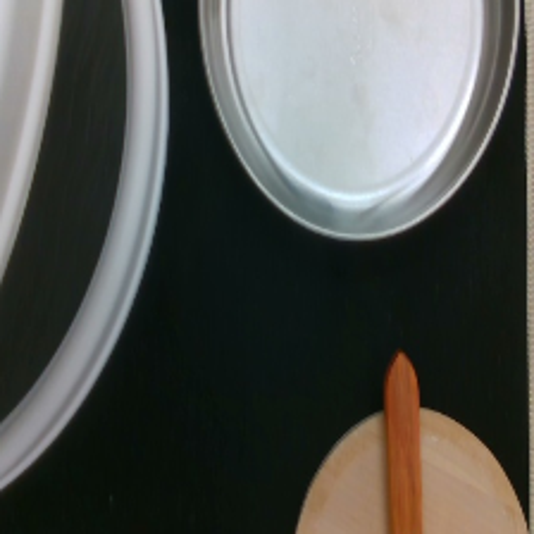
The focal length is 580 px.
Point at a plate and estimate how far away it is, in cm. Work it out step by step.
Pixel: (358, 108)
Opposite edges: (220, 120), (497, 120)
Apparent size = 497 - 220 = 277 px
Real size: about 14.7 cm
Distance from the camera = focal length * real size / apparent size = 580 * 14.7 / 277 = 30.8 cm
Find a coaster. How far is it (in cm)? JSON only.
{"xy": [466, 485], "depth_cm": 31.3}
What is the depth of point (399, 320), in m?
0.316
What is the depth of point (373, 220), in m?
0.314
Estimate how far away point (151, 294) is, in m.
0.314
